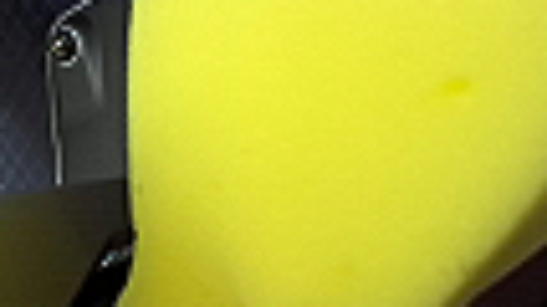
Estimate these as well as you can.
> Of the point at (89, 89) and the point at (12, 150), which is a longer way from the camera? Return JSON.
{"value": "point at (12, 150)"}
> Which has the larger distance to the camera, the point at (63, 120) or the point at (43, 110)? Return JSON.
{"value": "point at (43, 110)"}
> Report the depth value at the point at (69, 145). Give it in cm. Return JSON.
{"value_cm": 59}
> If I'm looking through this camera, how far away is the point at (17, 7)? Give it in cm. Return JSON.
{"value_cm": 103}
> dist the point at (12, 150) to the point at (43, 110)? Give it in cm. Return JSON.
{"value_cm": 16}
